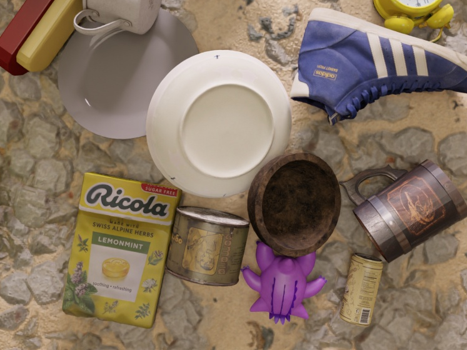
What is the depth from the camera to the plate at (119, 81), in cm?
70.9
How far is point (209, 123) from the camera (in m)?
0.66
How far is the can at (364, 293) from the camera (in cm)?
70.1
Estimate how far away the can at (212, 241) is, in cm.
68.3
